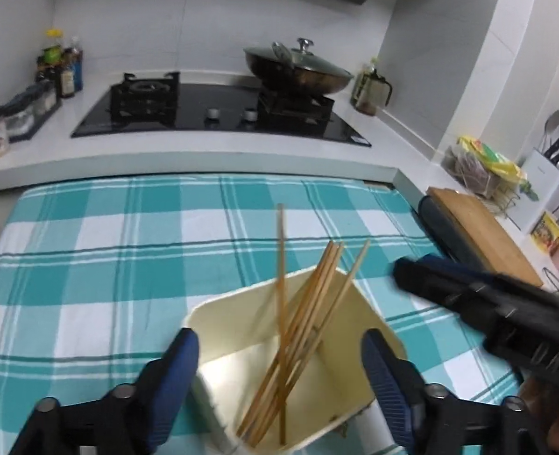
- Depth comparison between the spot at x=71, y=301 and the spot at x=343, y=82: which is farther?
- Ranking the spot at x=71, y=301 and the spot at x=343, y=82 by depth, the farther comes out as the spot at x=343, y=82.
- If you stretched a string from the spot at x=343, y=82 straight to the spot at x=440, y=355, how long would it be? Measure in inches. No need to be exact.
- The distance from the spot at x=343, y=82 to the spot at x=440, y=355 is 28 inches.
- So which is further, the spot at x=50, y=350 or the spot at x=107, y=138?
- Ranking the spot at x=50, y=350 and the spot at x=107, y=138 by depth, the farther comes out as the spot at x=107, y=138.
- At what distance from the camera does the spot at x=353, y=59 appear? Measure in inches. No need to be exact.
- From the viewpoint of this photo, the spot at x=353, y=59 is 40 inches away.
- Distance of the spot at x=344, y=400 from the lens? Measure in inches. No need to be exact.
- The camera sees the spot at x=344, y=400 at a depth of 11 inches.
